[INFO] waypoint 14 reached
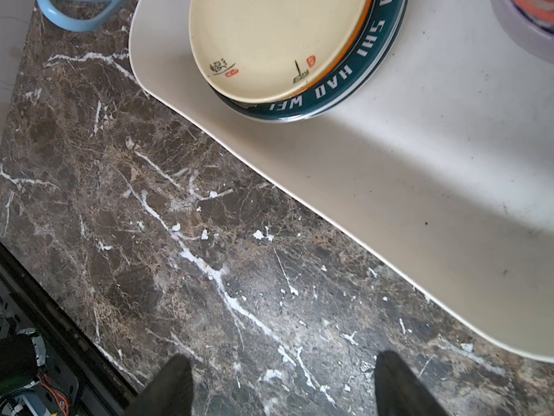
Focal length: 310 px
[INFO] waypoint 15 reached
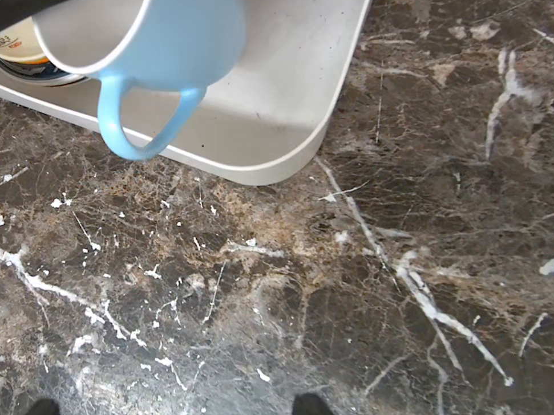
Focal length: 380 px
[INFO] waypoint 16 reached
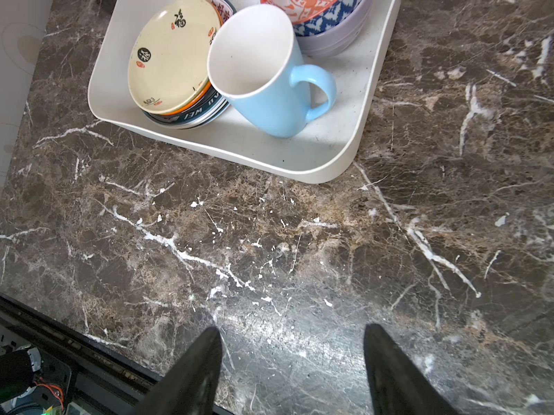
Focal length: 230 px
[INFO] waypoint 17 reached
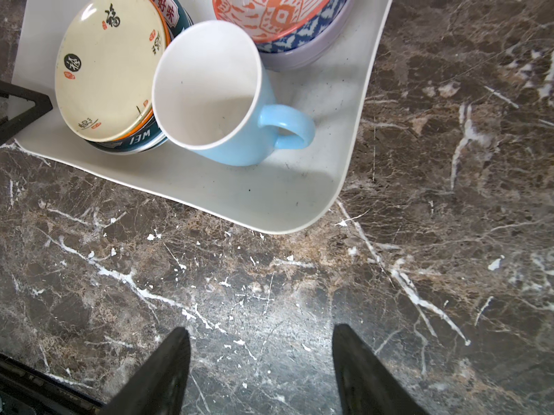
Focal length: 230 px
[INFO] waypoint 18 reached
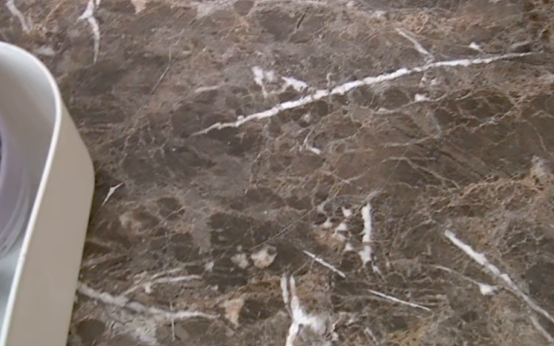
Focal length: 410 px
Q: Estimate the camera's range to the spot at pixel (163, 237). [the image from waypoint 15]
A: 11.6 inches
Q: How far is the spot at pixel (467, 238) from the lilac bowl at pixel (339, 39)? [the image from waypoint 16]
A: 8.8 inches
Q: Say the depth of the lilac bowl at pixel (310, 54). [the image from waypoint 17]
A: 7.5 inches
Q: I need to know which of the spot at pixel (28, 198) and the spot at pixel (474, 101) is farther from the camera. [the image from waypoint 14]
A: The spot at pixel (28, 198)
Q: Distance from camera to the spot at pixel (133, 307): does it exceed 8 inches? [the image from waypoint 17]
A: Yes
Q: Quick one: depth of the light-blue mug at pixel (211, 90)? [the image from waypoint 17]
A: 7.4 inches
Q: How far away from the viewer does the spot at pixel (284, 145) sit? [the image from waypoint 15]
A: 11.6 inches
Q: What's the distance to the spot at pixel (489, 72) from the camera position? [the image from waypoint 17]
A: 8.3 inches
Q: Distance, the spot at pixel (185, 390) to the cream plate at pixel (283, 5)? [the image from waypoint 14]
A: 9.5 inches
